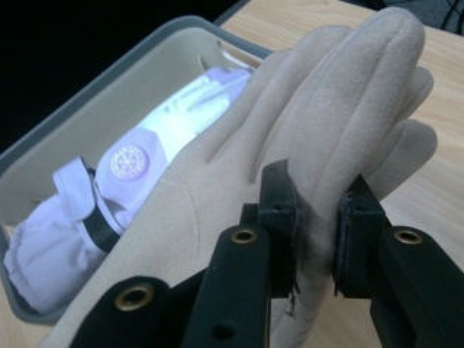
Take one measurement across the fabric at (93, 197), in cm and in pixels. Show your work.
Real span ≈ 20.1 cm
Opposite edges: (18, 291), (184, 87)
Apparent span = √((184 - 18)² + (291 - 87)²) = 263 px
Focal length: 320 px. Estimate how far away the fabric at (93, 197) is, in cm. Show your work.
Distance from the camera = focal length · real span / apparent span = 320 · 20.1 / 263 = 24.5 cm
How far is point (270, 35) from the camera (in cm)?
41.6
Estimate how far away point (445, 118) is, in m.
0.30
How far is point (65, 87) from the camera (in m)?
0.90
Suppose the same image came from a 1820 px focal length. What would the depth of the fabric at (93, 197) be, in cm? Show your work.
Distance from the camera = focal length · real span / apparent span = 1820 · 20.1 / 263 = 139.1 cm
